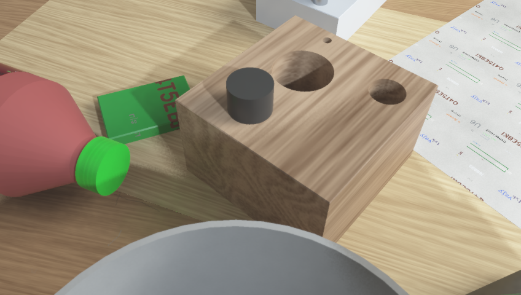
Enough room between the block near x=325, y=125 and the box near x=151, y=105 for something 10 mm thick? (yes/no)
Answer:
Yes.
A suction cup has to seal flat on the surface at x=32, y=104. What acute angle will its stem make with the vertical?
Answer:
About 32 deg.
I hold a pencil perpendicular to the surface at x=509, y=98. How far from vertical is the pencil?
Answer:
About 0 deg.
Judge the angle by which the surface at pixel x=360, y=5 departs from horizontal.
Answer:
About 90 deg.
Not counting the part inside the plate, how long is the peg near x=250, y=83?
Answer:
About 18 mm.
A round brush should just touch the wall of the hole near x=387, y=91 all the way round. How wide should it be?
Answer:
About 21 mm.
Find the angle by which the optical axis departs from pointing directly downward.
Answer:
About 40 deg.
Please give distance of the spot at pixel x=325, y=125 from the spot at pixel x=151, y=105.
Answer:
About 137 mm.
